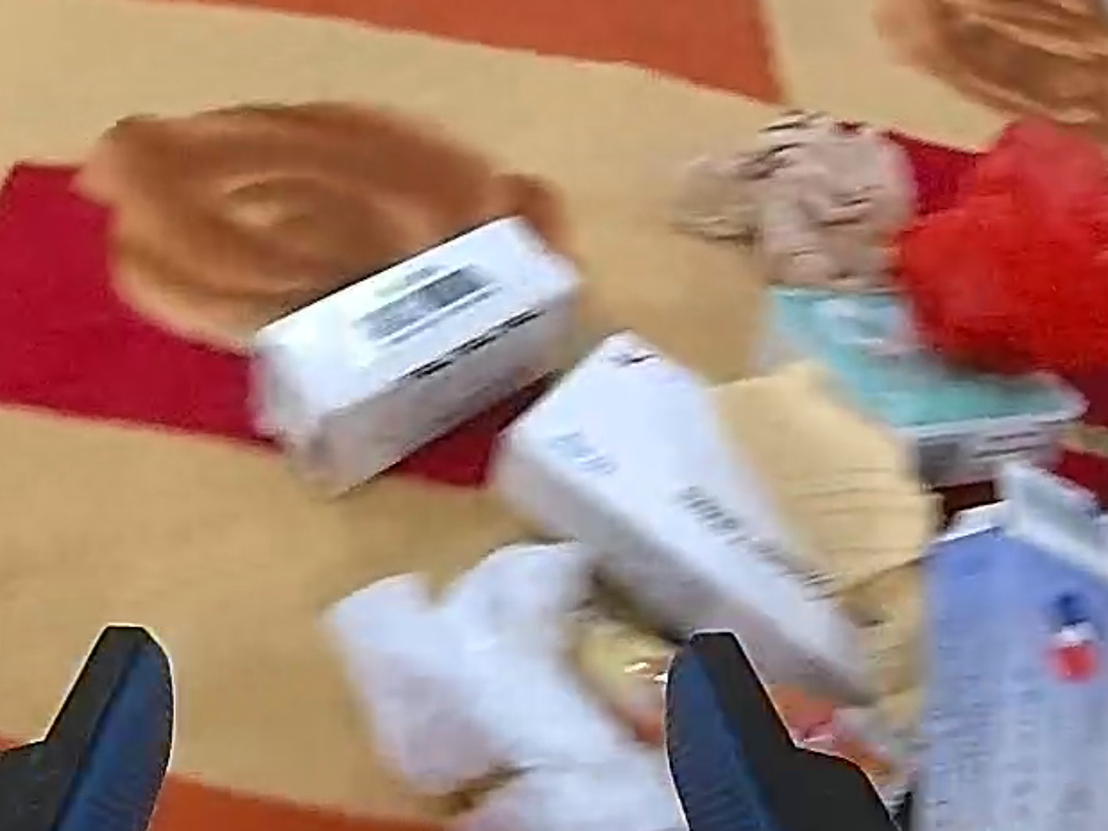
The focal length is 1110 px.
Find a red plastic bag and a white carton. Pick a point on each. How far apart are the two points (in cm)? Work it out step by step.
Red plastic bag: pixel (1042, 269), depth ≈ 19.7 cm
White carton: pixel (426, 342), depth ≈ 23.5 cm
Gap across the image ≈ 12.5 cm
Depth gap = 23.5 − 19.7 = 3.8 cm
Straight-line distance = √(gap across the image² + depth gap²) = √(12.5² + 3.8²) = 13.1 cm
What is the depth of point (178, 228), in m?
0.291
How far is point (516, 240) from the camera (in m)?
0.257
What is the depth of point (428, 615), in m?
0.193
